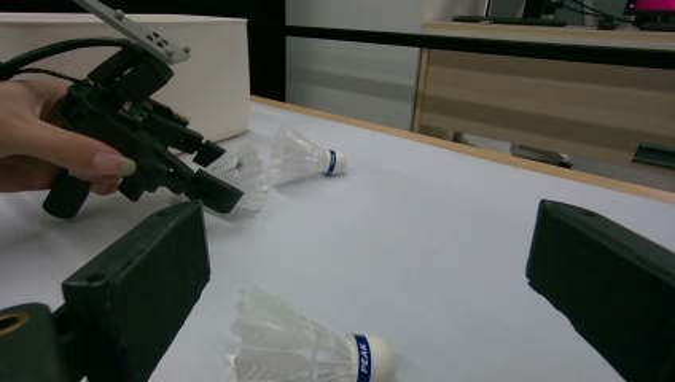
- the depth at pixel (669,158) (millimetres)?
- The camera is 1127 millimetres from pixel (669,158).
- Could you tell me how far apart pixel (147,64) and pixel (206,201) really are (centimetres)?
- 10.7 centimetres or so.
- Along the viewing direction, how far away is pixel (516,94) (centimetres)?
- The depth is 132.3 centimetres.
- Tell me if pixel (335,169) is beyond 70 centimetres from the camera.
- no
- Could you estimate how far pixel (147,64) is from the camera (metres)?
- 0.247 metres or so.
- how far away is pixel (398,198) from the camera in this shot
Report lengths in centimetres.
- Maybe 33.7 centimetres.
